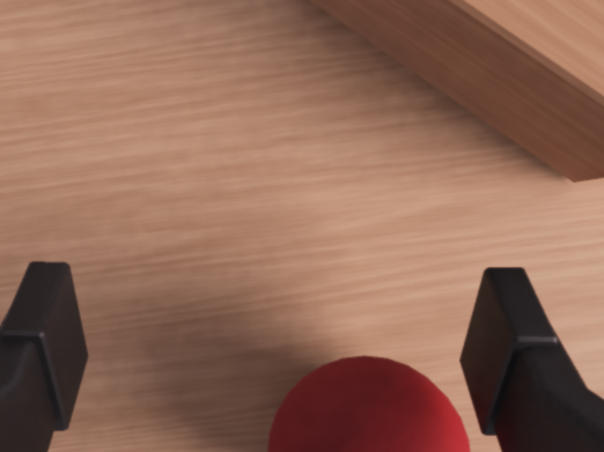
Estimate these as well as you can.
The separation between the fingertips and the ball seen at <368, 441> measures 2.7 cm.
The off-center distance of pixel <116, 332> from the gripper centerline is 3.6 cm to the left.
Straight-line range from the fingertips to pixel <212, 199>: 4.4 cm.
